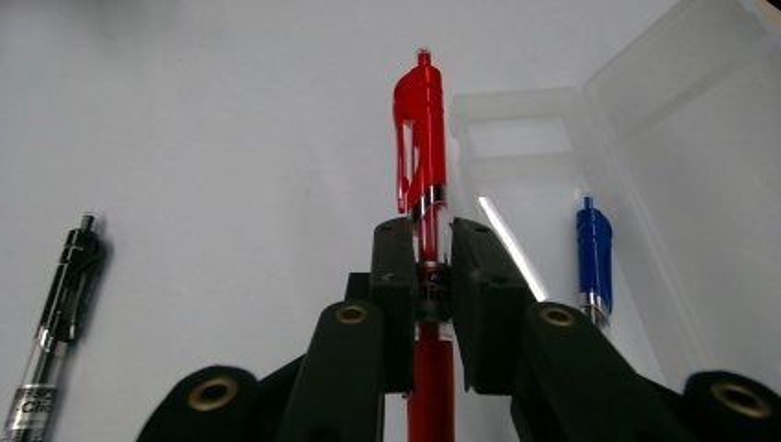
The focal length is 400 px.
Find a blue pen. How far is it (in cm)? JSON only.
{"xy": [595, 251], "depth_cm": 18.3}
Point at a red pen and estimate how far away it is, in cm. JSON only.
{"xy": [420, 120], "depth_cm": 10.1}
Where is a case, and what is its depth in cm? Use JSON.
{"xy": [647, 185], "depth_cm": 18.4}
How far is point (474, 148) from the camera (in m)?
0.221
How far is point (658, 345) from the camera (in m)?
0.174
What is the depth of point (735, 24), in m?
0.153
